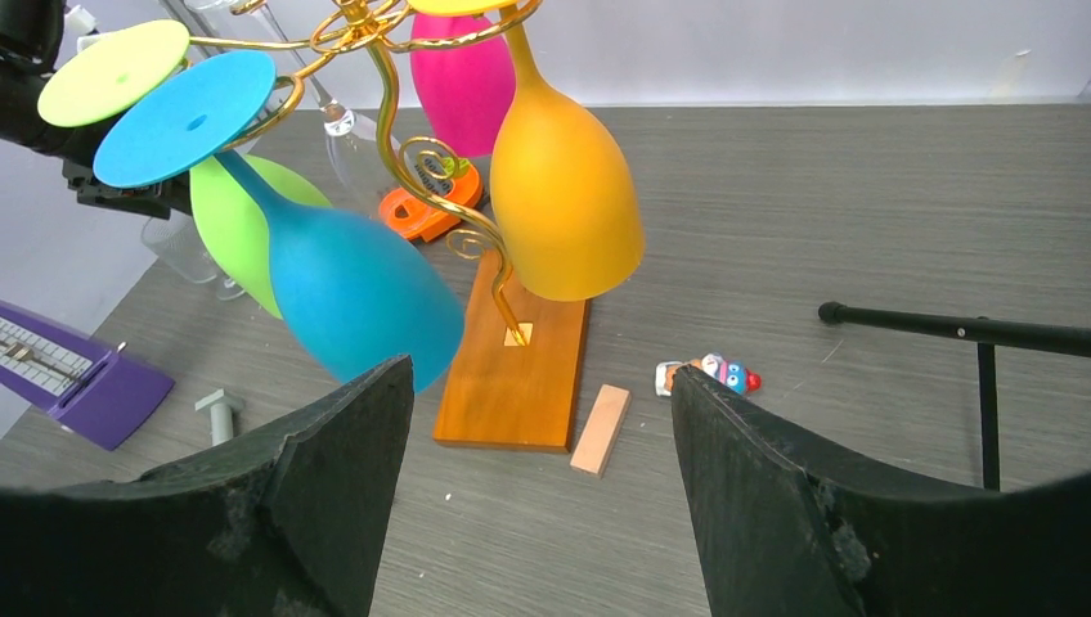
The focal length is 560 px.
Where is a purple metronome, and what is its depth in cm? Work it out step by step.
Position in the image: (97, 391)
Edges: (49, 414), (89, 338)
Size in the image = sqrt((89 - 49)^2 + (414 - 338)^2) = 86 px
Real size ≈ 8.2 cm
Distance = focal length * real size / size in the image = 560 * 8.2 / 86 = 53.4 cm
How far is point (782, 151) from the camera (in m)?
0.594
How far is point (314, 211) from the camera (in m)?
0.259
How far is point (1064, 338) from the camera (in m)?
0.252
